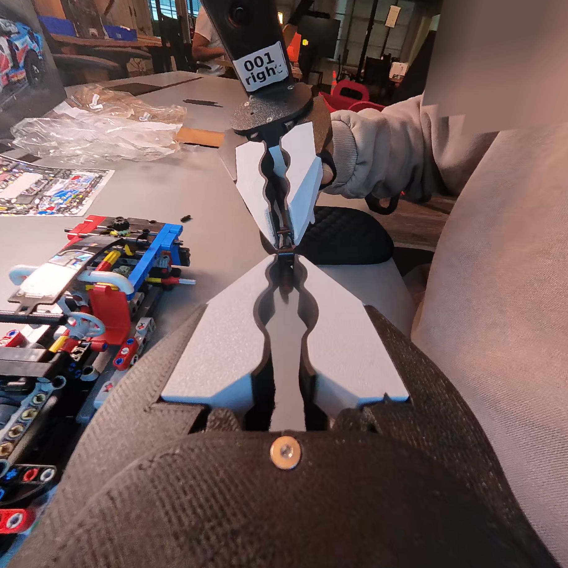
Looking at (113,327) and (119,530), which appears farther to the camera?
(113,327)

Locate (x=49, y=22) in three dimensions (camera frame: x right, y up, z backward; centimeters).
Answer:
(-184.6, 206.2, -198.2)

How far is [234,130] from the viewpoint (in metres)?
0.209

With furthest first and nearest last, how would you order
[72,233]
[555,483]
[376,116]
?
[376,116] > [72,233] > [555,483]

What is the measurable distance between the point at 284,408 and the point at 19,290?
18.2 cm

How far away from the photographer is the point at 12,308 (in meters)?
0.218

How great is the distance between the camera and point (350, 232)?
1.117 feet

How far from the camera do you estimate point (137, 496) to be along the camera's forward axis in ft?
0.148

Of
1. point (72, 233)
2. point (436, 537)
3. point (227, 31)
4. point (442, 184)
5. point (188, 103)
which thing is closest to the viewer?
point (436, 537)

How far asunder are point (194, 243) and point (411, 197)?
32.7 centimetres

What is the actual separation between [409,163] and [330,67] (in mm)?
5776

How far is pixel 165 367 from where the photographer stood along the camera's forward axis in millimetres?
72

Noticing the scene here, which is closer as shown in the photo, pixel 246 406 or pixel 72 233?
pixel 246 406

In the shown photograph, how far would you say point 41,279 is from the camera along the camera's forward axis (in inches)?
6.17

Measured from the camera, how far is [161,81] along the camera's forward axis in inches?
39.95

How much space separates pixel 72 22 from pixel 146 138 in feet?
9.963

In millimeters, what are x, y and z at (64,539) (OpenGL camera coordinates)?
(-35, -41, -41)

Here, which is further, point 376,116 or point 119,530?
point 376,116

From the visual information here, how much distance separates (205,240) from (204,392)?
0.282 m

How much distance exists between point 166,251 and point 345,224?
9.28 inches

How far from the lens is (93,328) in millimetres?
162

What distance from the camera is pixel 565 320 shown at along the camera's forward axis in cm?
13.5

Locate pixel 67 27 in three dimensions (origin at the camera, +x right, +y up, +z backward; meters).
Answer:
(-1.823, 2.163, -2.112)
